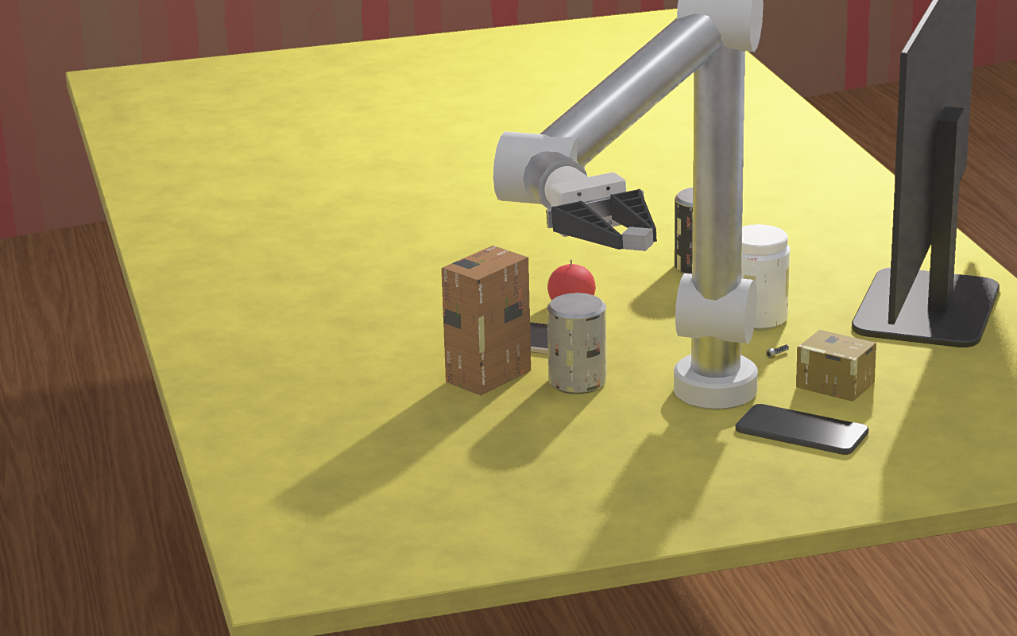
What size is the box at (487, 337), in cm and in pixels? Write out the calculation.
True size ≈ 17.9 cm
Endpoints: (484, 249), (489, 390)
Apparent size = √((489 − 484)² + (390 − 249)²) = 141 px
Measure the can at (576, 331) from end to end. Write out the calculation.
True size ≈ 12.6 cm
Endpoints: (576, 293), (577, 393)
Apparent size = √((577 − 576)² + (393 − 293)²) = 100 px
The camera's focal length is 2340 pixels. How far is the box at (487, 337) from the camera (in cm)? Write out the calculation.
Distance from the camera = focal length × true size ÷ apparent size = 2340 × 17.9 ÷ 141 = 297.1 cm
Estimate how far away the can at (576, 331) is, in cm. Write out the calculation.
Distance from the camera = focal length × true size ÷ apparent size = 2340 × 12.6 ÷ 100 = 294.8 cm
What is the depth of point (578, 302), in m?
2.94
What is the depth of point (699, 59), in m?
2.71
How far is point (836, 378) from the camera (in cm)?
291.4
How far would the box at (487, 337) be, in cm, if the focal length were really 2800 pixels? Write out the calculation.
Distance from the camera = focal length × true size ÷ apparent size = 2800 × 17.9 ÷ 141 = 355.5 cm
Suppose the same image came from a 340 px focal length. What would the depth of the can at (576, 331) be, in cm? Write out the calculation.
Distance from the camera = focal length × true size ÷ apparent size = 340 × 12.6 ÷ 100 = 42.8 cm
